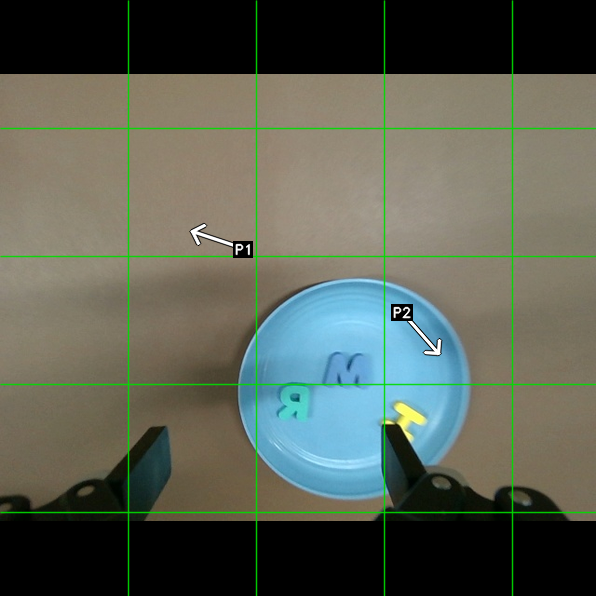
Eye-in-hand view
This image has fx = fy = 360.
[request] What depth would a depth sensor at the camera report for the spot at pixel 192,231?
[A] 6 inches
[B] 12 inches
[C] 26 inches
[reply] [B] 12 inches
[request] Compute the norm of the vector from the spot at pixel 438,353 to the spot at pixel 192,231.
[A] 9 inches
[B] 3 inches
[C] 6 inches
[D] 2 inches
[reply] [A] 9 inches
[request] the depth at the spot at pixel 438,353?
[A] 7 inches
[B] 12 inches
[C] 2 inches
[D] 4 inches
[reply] [B] 12 inches
